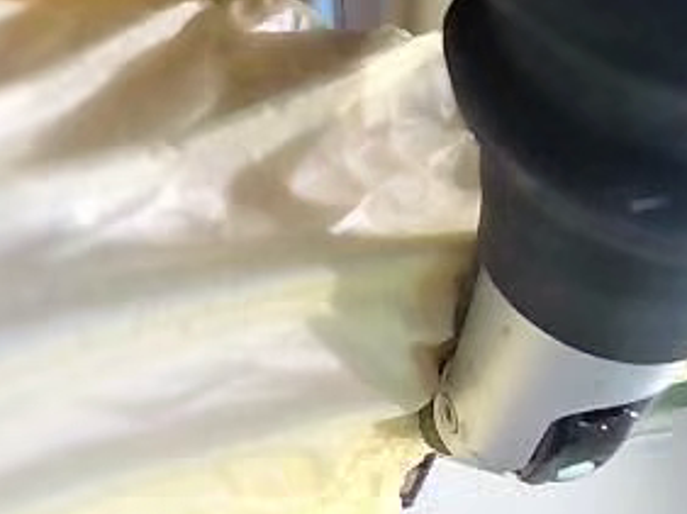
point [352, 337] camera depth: 10.1 centimetres
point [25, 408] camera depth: 8.9 centimetres
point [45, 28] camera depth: 10.3 centimetres
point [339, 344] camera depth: 10.1 centimetres
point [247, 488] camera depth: 10.2 centimetres
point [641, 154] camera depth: 6.3 centimetres
